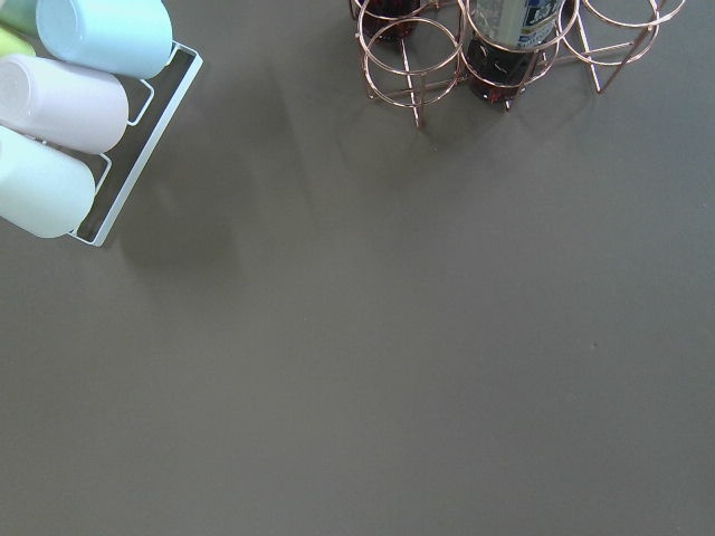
Question: What depth does the camera see point [40, 503] at?
Answer: 49.9 cm.

Question: How far does point [344, 59] lie from the point of view of this shot?
Answer: 53.3 cm.

Question: Measure the straight-line distance from point [344, 59] to point [590, 289].
Answer: 33.2 cm.

Question: Distance of point [410, 264] from the lens?
Answer: 49.9 cm.

Question: What's the distance from my viewpoint to point [590, 289]?
Answer: 48.0 cm.

